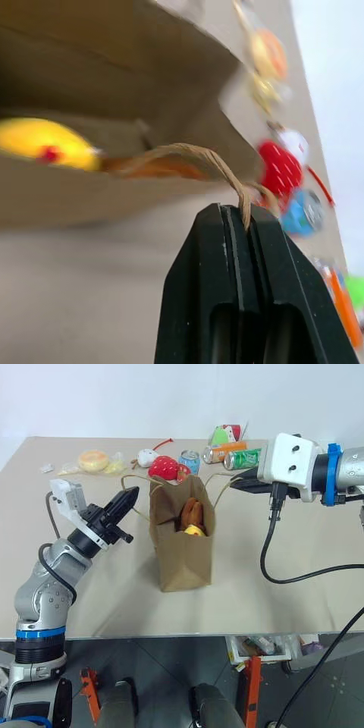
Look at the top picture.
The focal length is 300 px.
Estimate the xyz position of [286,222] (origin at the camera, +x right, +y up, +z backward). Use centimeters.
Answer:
(13.7, -5.3, -38.2)

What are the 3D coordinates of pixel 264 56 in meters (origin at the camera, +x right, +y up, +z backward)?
(0.140, 0.214, -0.497)

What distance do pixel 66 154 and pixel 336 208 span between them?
56.8 cm

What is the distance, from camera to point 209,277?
60mm

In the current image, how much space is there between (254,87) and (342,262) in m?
0.34

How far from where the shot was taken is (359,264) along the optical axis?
1.815ft

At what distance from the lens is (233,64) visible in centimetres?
21.4

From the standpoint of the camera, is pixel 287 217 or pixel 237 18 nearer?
pixel 287 217

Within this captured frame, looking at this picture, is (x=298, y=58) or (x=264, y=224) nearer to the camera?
(x=264, y=224)

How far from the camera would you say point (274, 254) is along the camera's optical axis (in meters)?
0.06

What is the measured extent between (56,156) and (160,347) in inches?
6.58

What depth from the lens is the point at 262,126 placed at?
1.587 ft

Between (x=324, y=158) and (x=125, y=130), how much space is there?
0.51 meters

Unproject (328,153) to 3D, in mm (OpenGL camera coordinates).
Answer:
(313, 61, -618)

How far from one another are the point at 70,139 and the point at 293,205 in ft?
0.92

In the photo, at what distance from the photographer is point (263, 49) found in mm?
505

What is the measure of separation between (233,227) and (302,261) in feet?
0.06

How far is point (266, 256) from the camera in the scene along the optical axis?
6.3 centimetres

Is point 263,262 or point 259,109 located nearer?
point 263,262

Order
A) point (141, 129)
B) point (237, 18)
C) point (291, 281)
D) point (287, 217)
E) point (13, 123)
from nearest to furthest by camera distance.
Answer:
1. point (291, 281)
2. point (13, 123)
3. point (141, 129)
4. point (287, 217)
5. point (237, 18)

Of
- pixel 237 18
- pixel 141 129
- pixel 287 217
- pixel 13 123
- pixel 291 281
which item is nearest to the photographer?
pixel 291 281

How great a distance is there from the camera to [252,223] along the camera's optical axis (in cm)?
7.5

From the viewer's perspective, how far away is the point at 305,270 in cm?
6.3
